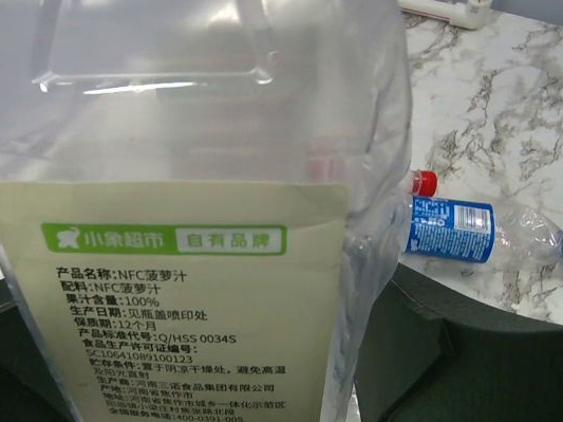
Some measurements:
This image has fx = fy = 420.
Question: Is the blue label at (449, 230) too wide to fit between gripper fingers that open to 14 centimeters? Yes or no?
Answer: no

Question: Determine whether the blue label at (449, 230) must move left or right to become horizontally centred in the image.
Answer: left

